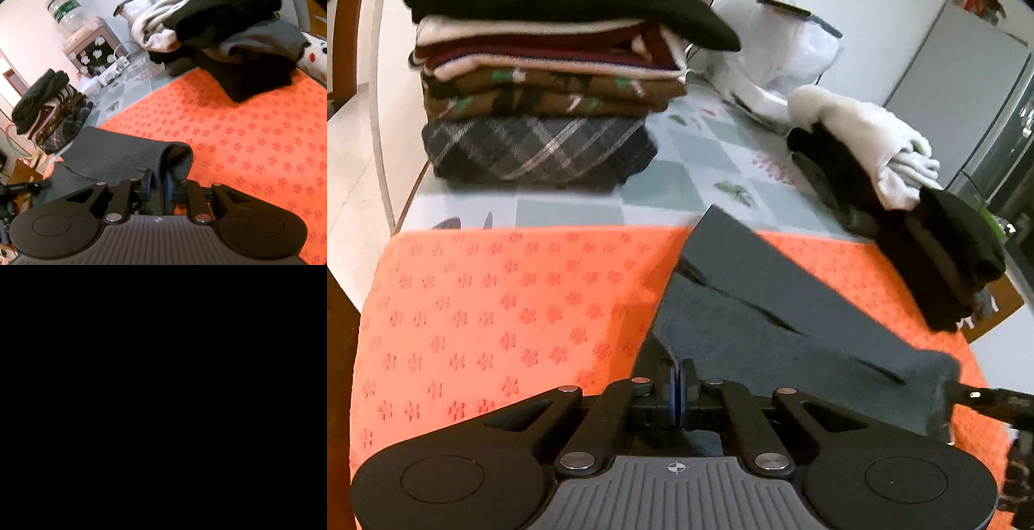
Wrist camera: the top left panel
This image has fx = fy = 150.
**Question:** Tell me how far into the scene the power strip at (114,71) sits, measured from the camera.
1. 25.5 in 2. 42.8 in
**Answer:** 1.

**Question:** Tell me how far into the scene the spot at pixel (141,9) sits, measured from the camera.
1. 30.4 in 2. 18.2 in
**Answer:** 2.

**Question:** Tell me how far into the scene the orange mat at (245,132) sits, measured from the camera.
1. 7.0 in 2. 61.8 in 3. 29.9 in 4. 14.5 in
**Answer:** 1.

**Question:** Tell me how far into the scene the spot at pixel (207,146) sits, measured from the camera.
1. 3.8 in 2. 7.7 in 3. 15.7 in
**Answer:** 2.

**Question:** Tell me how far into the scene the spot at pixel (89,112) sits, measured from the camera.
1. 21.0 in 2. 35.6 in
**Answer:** 1.

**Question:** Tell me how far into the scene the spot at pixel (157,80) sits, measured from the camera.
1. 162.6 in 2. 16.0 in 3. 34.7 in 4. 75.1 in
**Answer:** 2.

